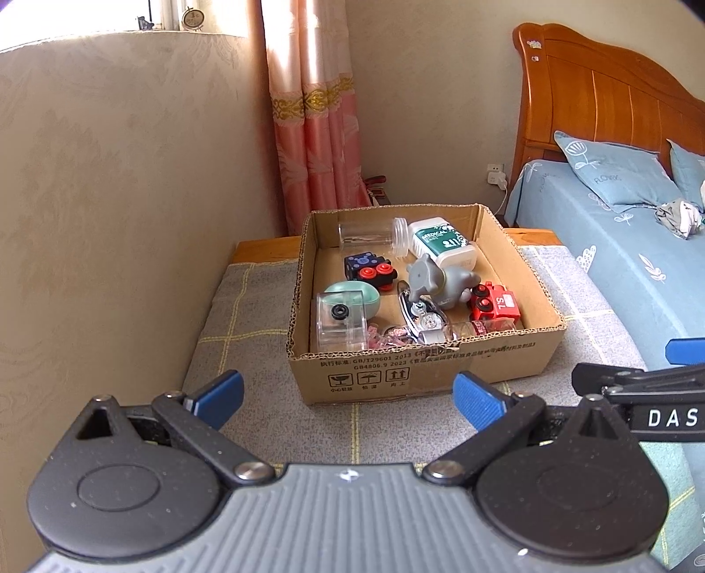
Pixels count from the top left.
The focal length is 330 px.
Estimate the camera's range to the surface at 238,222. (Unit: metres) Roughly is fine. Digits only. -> 0.54
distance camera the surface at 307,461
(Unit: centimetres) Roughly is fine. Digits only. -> 26
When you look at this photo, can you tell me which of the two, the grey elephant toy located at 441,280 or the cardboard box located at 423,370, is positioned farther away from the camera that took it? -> grey elephant toy
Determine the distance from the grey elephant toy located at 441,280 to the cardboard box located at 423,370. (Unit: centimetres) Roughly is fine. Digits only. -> 10
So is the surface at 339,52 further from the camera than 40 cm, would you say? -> yes
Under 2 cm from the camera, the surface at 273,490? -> no
